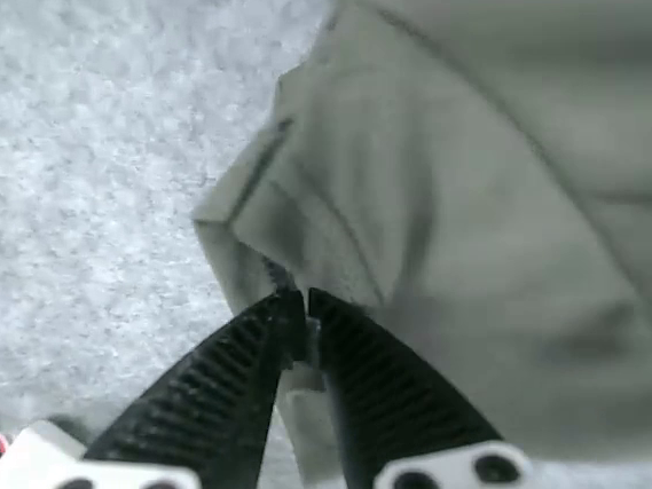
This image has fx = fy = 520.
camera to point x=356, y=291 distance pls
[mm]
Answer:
130 mm.
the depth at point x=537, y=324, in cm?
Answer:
12.7 cm.
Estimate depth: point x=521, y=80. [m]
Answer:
0.102 m.
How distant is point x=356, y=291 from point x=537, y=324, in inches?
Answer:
1.8 in.
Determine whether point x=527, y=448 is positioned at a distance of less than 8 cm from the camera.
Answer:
No.
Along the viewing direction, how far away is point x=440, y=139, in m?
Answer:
0.110 m.
